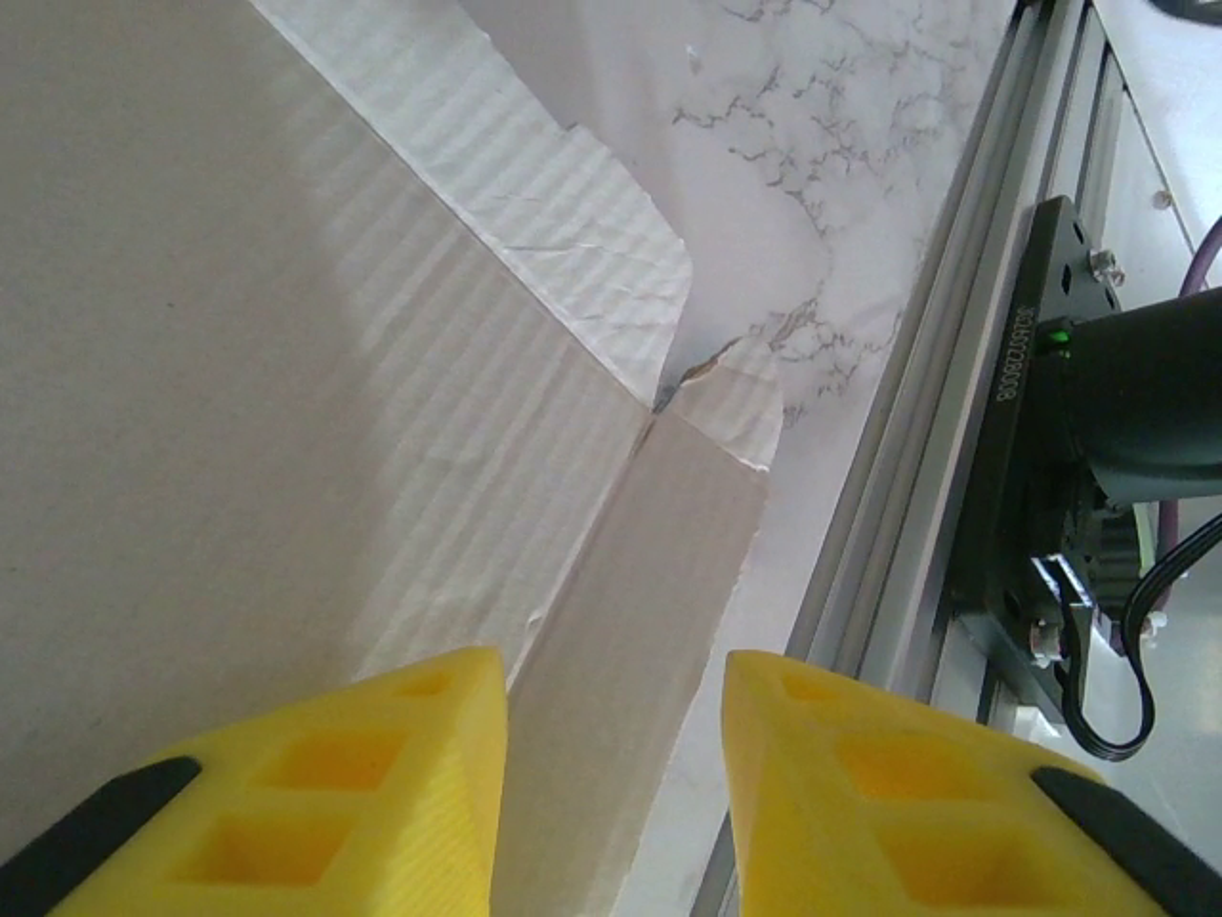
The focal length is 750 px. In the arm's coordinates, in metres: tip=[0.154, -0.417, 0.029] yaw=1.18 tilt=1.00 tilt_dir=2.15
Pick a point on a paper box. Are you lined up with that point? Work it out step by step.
Paper box: pixel (340, 314)
Where the gripper would land if lowered straight down: (529, 682)
Gap right in the image ≈ -0.034 m
Gap up in the image ≈ 0.048 m
Image right, in the arm's axes = (cos(yaw), sin(yaw)) = (cos(1.18), sin(1.18)) = (0.381, 0.925)
Image up, in the arm's axes = (-sin(yaw), cos(yaw)) = (-0.925, 0.381)
Move = gap right × image right + gap up × image up = -0.034 × (0.381, 0.925) + 0.048 × (-0.925, 0.381) = (-0.057, -0.013) m
Target = tip + move = (0.154, -0.417) + (-0.057, -0.013) = (0.097, -0.430) m
Length of the move = √((-0.057)² + (-0.013)²) = 0.058 m
Lined up (within 0.02 m)? 0.058 ≥ 0.02, so no
